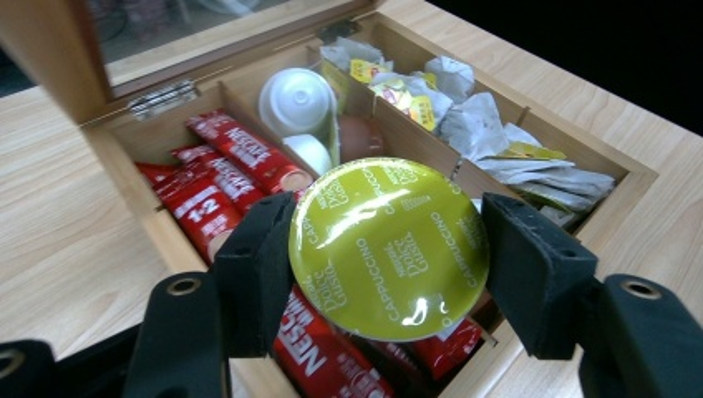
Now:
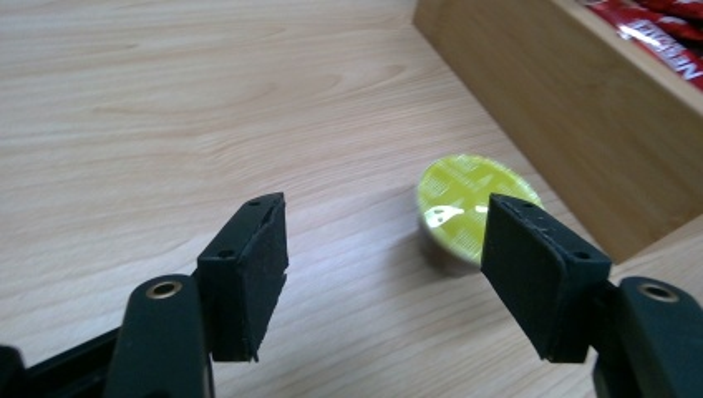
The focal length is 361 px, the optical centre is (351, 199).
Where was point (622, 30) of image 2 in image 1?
hidden
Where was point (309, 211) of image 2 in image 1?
out of view
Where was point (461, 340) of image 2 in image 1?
out of view
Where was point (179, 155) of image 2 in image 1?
out of view
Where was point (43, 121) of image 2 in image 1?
out of view
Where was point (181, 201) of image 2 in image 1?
out of view
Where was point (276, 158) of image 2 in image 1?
out of view
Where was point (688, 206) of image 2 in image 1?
out of view
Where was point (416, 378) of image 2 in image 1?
out of view
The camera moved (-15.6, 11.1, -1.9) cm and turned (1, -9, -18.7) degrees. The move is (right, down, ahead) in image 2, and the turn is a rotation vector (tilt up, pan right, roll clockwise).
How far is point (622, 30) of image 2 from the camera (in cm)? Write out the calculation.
Match in image 1: hidden, so can't triangulate
Depth ~ 16.5 cm
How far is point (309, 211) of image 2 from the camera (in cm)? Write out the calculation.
Match in image 1: out of view, so can't triangulate
Depth ~ 17.5 cm
